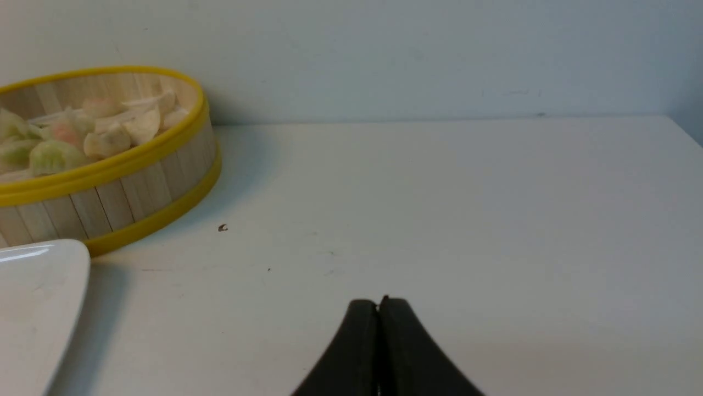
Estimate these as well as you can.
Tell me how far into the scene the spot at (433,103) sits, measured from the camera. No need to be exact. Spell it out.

fifty-six centimetres

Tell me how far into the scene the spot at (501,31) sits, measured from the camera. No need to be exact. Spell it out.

fifty-one centimetres

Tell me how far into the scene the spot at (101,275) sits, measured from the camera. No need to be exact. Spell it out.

thirty-seven centimetres

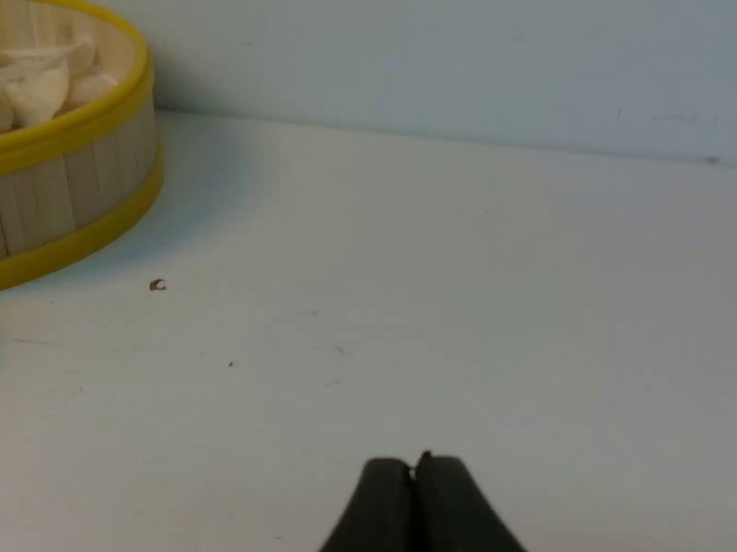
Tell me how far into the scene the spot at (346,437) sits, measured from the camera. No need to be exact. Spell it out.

thirty-three centimetres

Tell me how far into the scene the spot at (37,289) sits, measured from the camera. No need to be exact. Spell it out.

forty-one centimetres

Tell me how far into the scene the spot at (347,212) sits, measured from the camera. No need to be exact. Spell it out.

forty-eight centimetres

